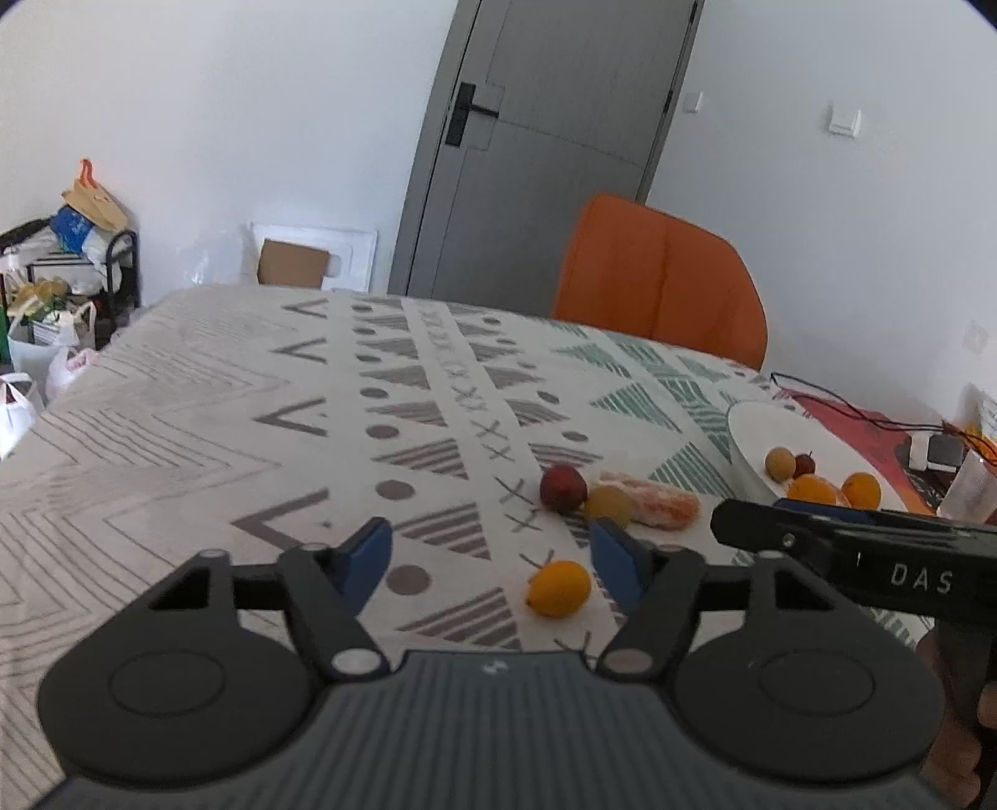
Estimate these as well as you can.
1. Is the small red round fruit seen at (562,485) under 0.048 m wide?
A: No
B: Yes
B
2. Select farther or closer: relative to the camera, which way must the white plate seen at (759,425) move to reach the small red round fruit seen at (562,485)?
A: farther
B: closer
B
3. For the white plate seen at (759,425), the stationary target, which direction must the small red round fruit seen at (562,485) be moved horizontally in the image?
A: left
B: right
B
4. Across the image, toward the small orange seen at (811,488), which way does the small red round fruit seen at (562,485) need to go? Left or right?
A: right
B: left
A
